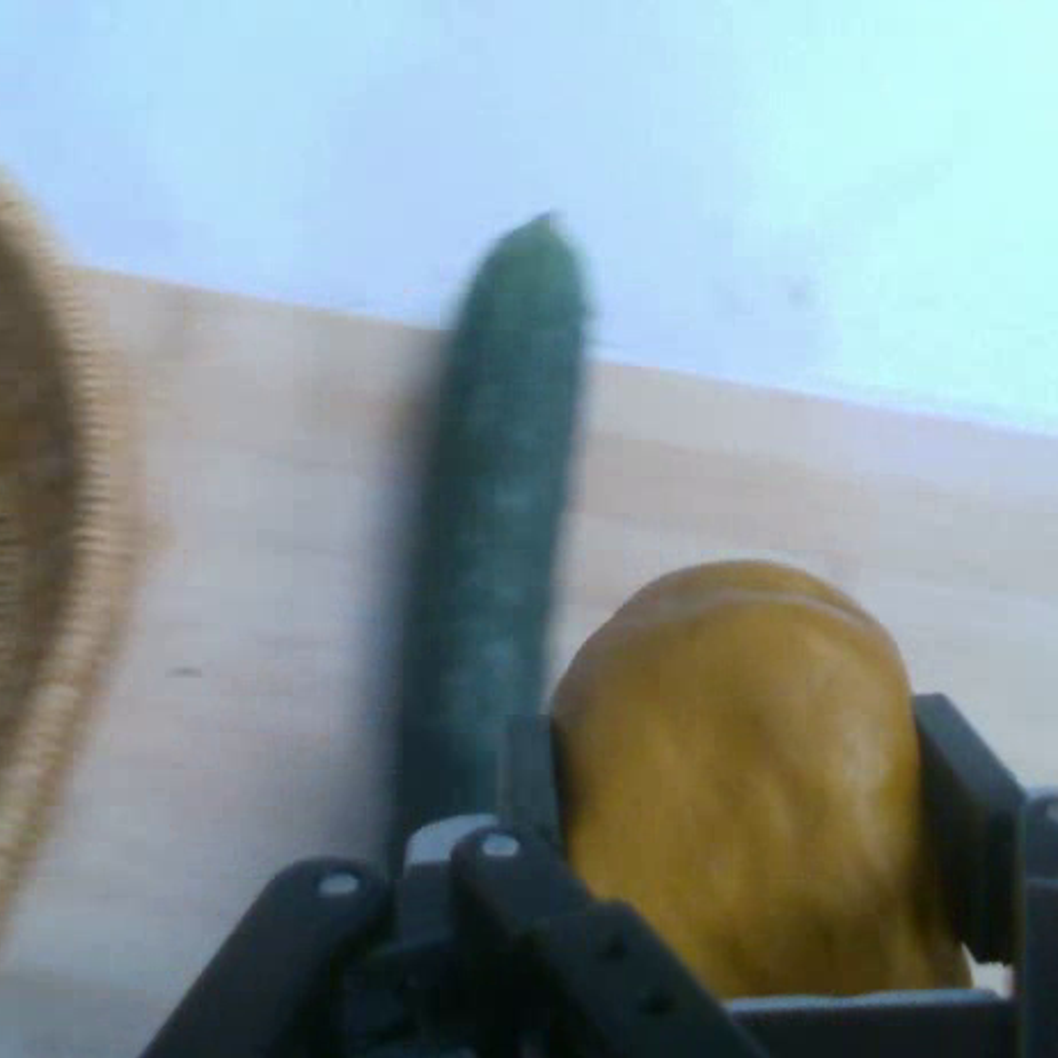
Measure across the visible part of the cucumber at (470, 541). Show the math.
Real size ≈ 4.0 cm
Endpoints: (413, 534), (556, 552)
Size in pixels = √((556 − 413)² + (552 − 534)²) = 144 px
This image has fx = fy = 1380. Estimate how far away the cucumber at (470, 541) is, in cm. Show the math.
Distance from the camera = focal length × real size / size in pixels = 1380 × 4.0 / 144 = 38.3 cm
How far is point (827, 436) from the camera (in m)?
0.388
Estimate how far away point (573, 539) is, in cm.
37.7
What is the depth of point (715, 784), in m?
0.159
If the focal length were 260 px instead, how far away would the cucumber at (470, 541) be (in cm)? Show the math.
Distance from the camera = focal length × real size / size in pixels = 260 × 4.0 / 144 = 7.2 cm
